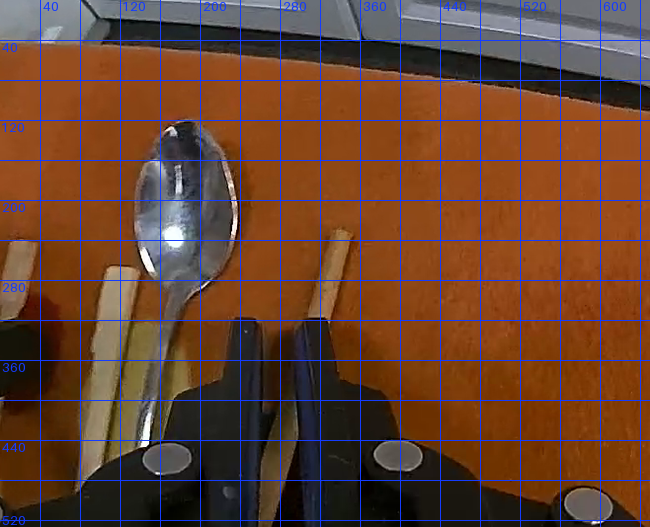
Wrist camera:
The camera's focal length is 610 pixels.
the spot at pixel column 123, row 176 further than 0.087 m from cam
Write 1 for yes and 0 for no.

1

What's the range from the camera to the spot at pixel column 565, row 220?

Roughly 0.129 m.

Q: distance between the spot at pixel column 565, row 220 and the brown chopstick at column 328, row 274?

Roughly 0.055 m.

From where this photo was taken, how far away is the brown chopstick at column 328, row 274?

Roughly 0.138 m.

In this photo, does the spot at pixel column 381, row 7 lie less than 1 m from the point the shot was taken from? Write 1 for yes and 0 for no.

1

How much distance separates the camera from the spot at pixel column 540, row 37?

Roughly 0.583 m.

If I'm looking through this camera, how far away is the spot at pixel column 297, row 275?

Roughly 0.143 m.

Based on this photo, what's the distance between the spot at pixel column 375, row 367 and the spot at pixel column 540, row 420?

Roughly 0.037 m.

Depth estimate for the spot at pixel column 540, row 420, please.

Roughly 0.117 m.

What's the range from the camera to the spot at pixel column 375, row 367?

Roughly 0.131 m.

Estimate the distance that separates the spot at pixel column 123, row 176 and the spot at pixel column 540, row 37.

Roughly 0.547 m.

